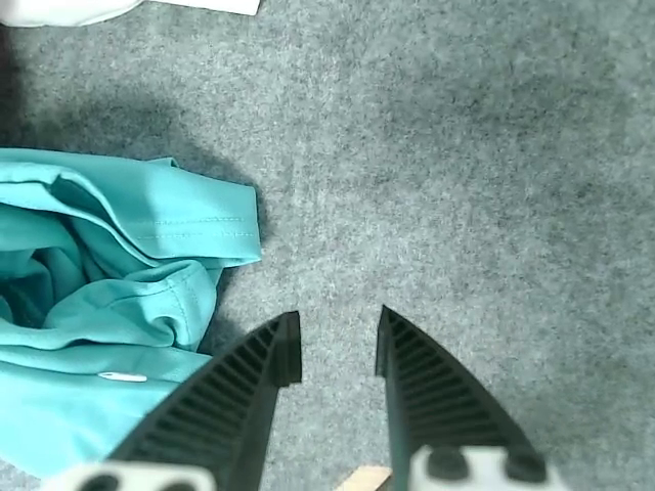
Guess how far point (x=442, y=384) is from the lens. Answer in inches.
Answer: 3.8in
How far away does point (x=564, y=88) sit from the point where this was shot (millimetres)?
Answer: 199mm
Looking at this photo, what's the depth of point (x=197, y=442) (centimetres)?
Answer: 8.4cm
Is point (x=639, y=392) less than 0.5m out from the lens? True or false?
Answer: True
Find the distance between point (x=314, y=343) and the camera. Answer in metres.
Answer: 0.233m
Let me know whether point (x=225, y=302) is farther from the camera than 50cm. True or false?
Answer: False
